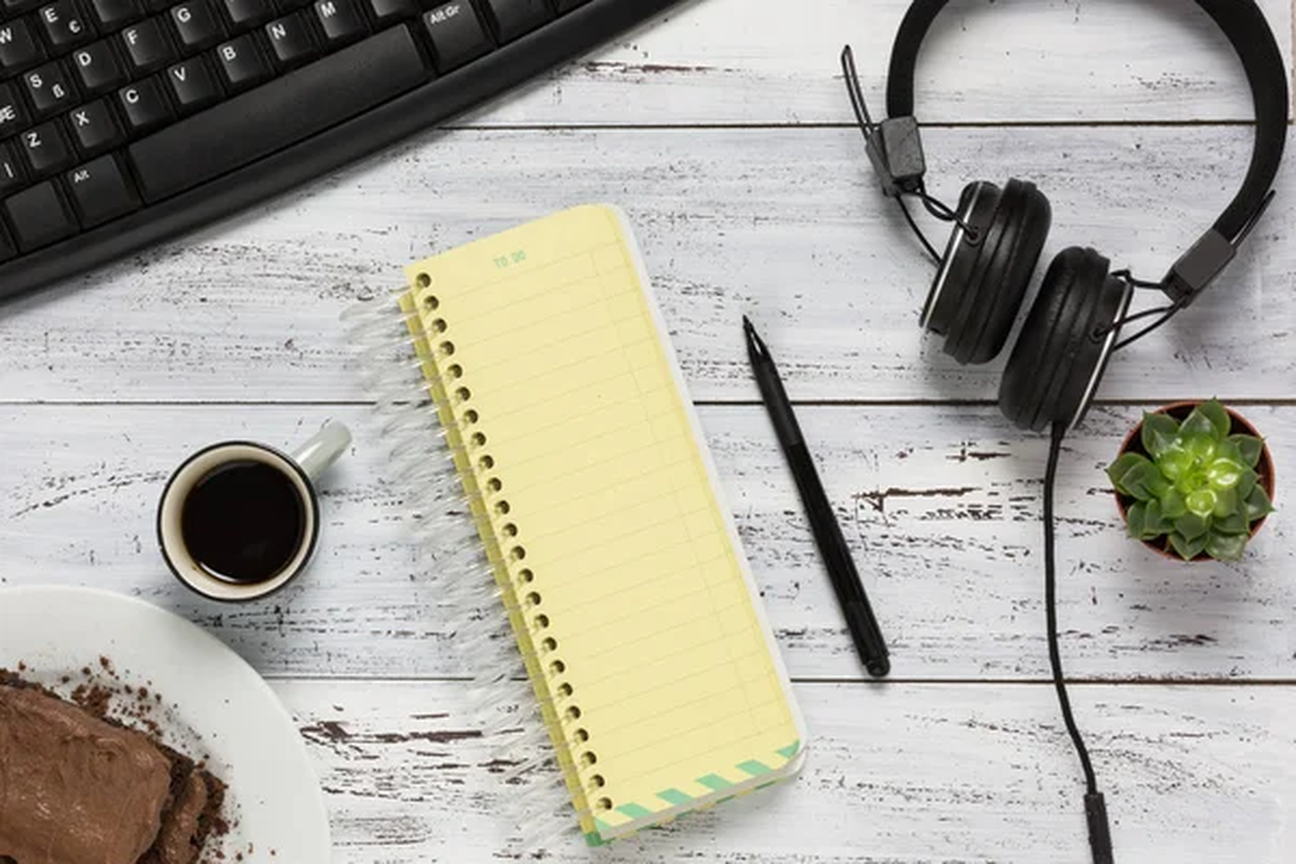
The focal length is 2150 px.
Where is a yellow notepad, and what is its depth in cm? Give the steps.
Location: (603, 519)
Endpoints: (508, 234), (703, 804)
Apparent size = sqrt((703 - 508)**2 + (804 - 234)**2) = 602 px
Actual size ~ 22.7 cm
Depth = focal length * actual size / apparent size = 2150 * 22.7 / 602 = 81.1 cm
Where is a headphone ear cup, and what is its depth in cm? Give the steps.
Location: (1063, 342)
Endpoints: (1029, 428), (1098, 253)
Apparent size = sqrt((1098 - 1029)**2 + (428 - 253)**2) = 188 px
Actual size ~ 6.8 cm
Depth = focal length * actual size / apparent size = 2150 * 6.8 / 188 = 77.8 cm
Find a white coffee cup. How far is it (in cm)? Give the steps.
Location: (243, 515)
Endpoints: (171, 571), (351, 437)
Apparent size = sqrt((351 - 171)**2 + (571 - 437)**2) = 224 px
Actual size ~ 8.3 cm
Depth = focal length * actual size / apparent size = 2150 * 8.3 / 224 = 79.7 cm
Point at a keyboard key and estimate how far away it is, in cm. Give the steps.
Location: (277, 115)
Endpoints: (137, 176), (417, 50)
Apparent size = sqrt((417 - 137)**2 + (176 - 50)**2) = 307 px
Actual size ~ 11.2 cm
Depth = focal length * actual size / apparent size = 2150 * 11.2 / 307 = 78.4 cm
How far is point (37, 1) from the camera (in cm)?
76.9
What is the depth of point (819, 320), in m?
0.830
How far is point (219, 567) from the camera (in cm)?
80.1
